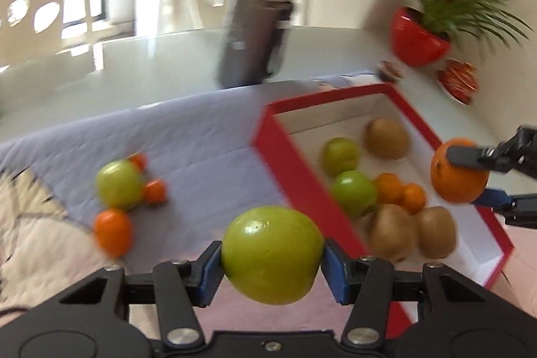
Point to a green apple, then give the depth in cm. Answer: (273, 255), 12.2 centimeters
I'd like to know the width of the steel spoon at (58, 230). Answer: I can't see the steel spoon here.
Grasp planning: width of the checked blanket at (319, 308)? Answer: I can't find the checked blanket in this picture.
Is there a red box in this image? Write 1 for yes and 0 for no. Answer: 1
